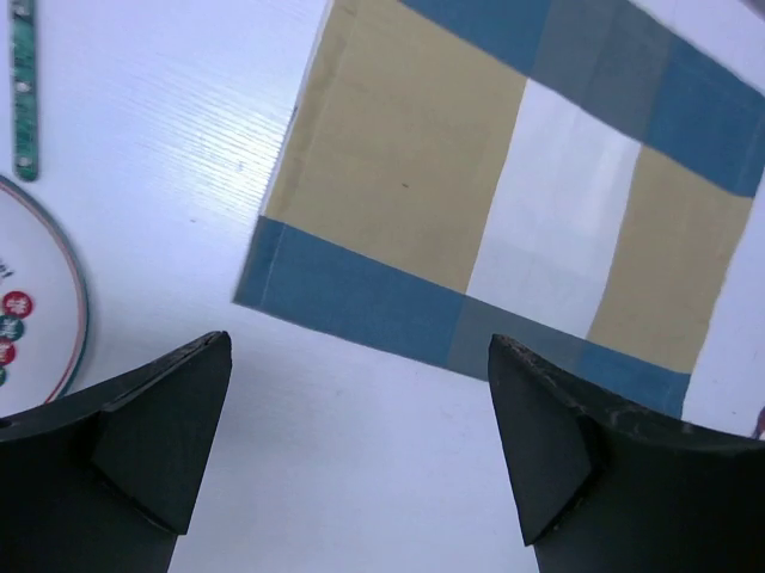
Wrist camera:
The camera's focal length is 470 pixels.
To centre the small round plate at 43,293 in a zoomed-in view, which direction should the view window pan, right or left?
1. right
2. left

2. left

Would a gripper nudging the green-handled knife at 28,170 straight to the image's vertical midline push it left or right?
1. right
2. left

1. right

